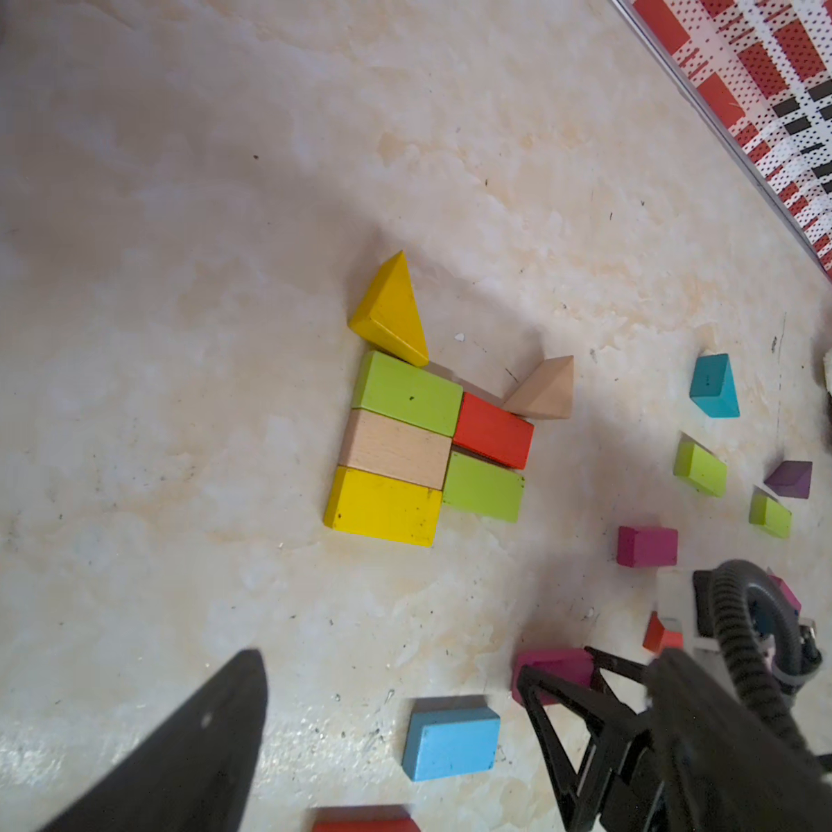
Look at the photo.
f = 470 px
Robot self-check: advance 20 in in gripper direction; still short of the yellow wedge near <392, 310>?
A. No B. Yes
A
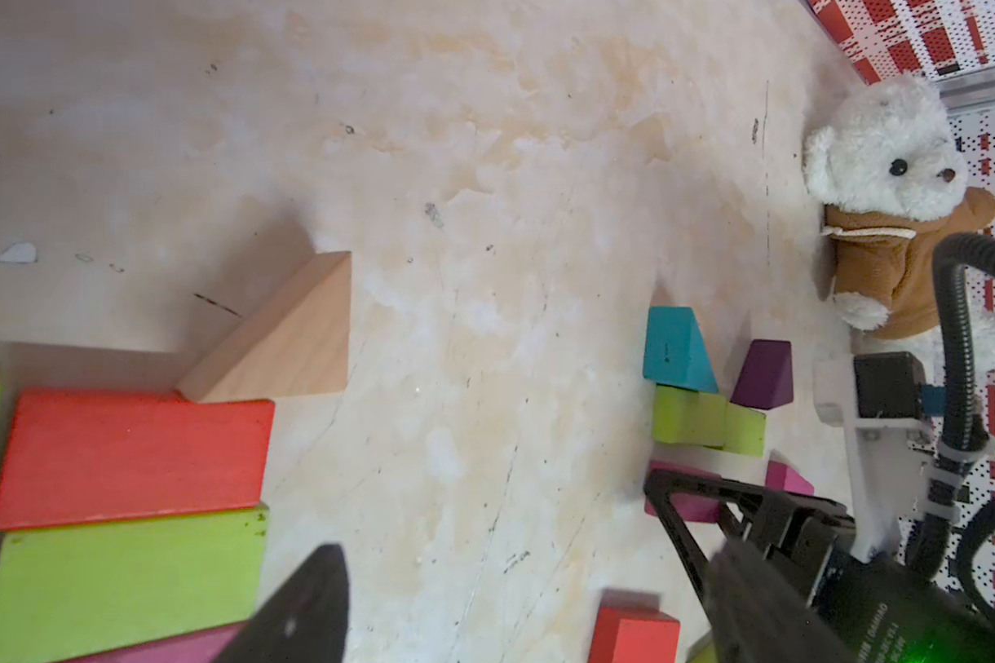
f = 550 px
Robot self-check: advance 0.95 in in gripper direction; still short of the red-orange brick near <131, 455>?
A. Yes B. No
A
